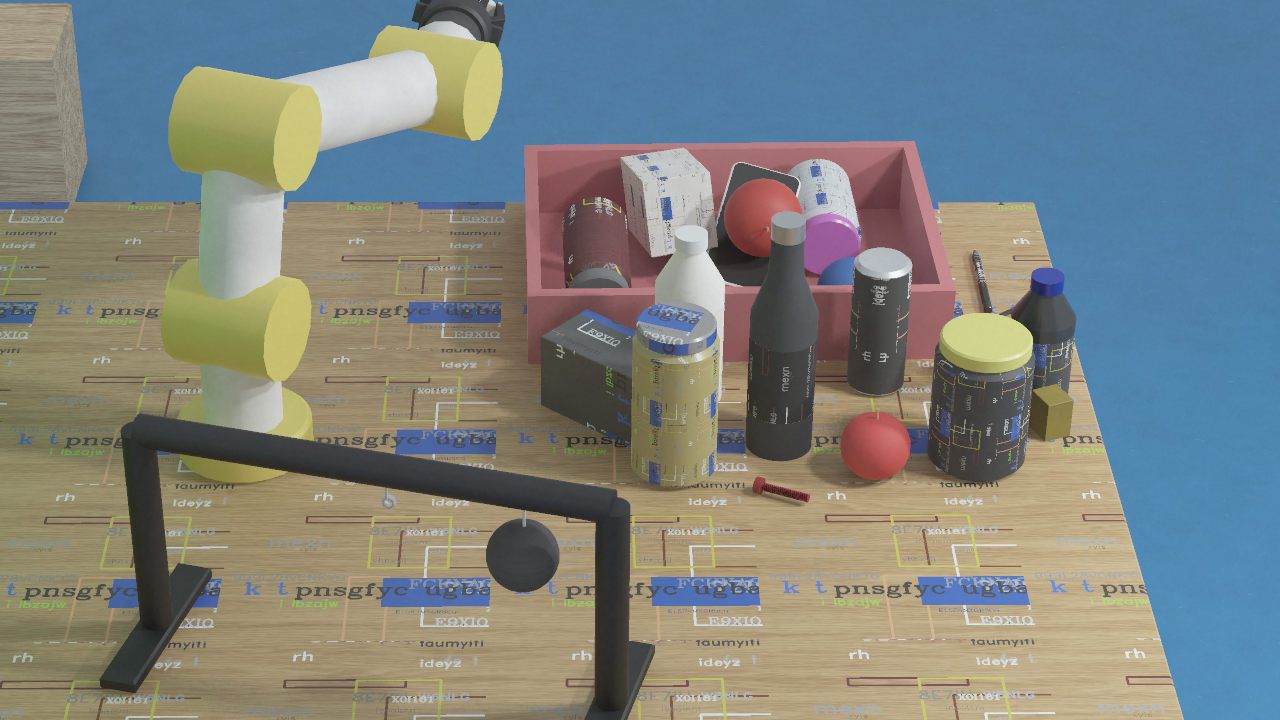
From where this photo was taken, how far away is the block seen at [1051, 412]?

252 cm from the camera.

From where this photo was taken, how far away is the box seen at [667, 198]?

271 cm from the camera.

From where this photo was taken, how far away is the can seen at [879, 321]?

254 cm from the camera.

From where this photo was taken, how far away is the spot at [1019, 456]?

248 cm from the camera.

